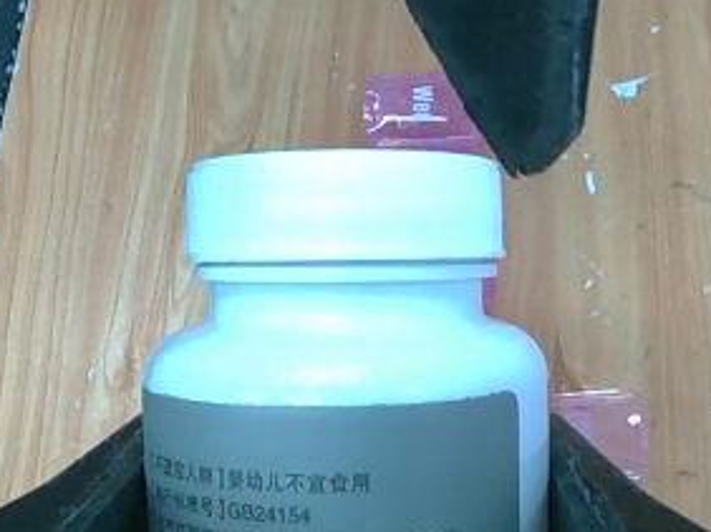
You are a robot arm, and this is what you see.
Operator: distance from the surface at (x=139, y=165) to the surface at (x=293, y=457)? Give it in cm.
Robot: 26.6 centimeters.
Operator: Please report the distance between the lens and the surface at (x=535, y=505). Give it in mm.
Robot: 109 millimeters.
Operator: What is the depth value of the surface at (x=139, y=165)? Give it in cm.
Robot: 35.1 centimeters.
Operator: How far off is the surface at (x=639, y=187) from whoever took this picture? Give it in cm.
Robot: 34.3 centimeters.
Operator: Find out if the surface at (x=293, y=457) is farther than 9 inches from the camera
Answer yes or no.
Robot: No.
